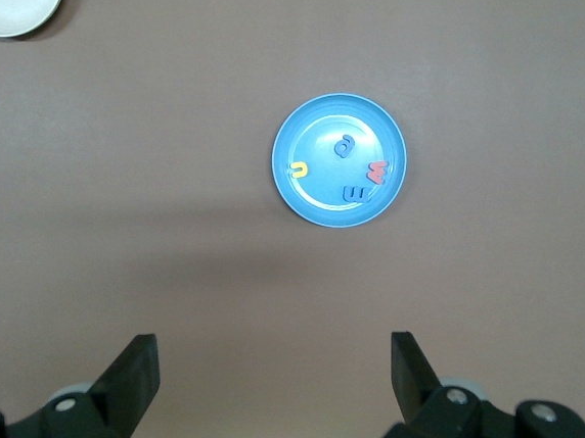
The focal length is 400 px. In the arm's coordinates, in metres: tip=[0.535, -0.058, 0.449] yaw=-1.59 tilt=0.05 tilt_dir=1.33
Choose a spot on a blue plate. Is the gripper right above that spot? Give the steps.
Blue plate: pixel (320, 208)
Going straight down, the gripper lands at: (307, 203)
Error right in the picture ≈ 0.020 m
Error up in the picture ≈ -0.009 m
Picture right, in the arm's axes = (cos(yaw), sin(yaw)) = (cos(-1.59), sin(-1.59)) = (-0.019, -1.000)
Picture up, in the arm's axes = (-sin(yaw), cos(yaw)) = (1.000, -0.019)
Move = error right × picture right + error up × picture up = 0.020 × (-0.019, -1.000) + (-0.009) × (1.000, -0.019) = (-0.009, -0.020) m
New position = tip + move = (0.535, -0.058) + (-0.009, -0.020) = (0.526, -0.078) m
Distance to move = √((-0.009)² + (-0.020)²) = 0.022 m
Lined up (within 0.02 m)? 0.022 ≥ 0.02, so no
